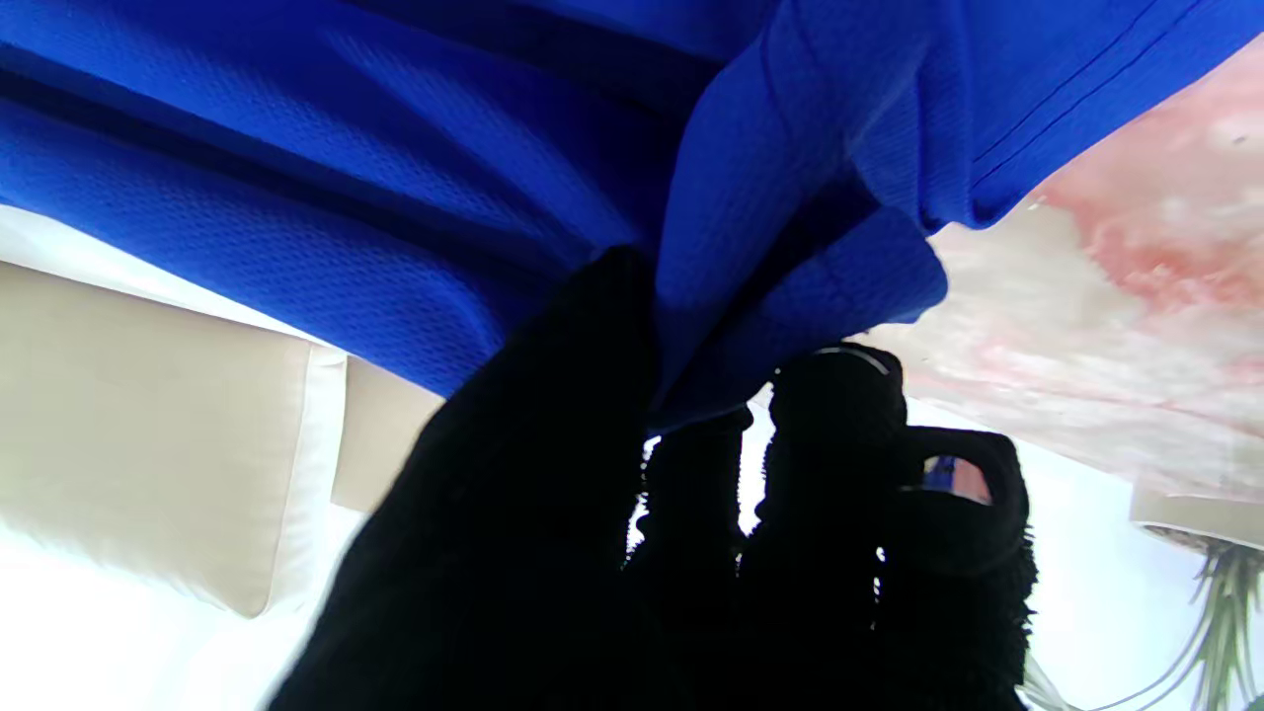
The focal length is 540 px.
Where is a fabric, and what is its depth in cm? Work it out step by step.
Position in the image: (173, 406)
Edge pixels: (123, 571), (189, 312)
Apparent span = √((189 - 123)² + (571 - 312)²) = 267 px
True span ≈ 20.9 cm
Distance = focal length · true span / apparent span = 540 · 20.9 / 267 = 42.3 cm
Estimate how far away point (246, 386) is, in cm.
44.8
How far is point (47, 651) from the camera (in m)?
0.413
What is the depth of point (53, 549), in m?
0.407
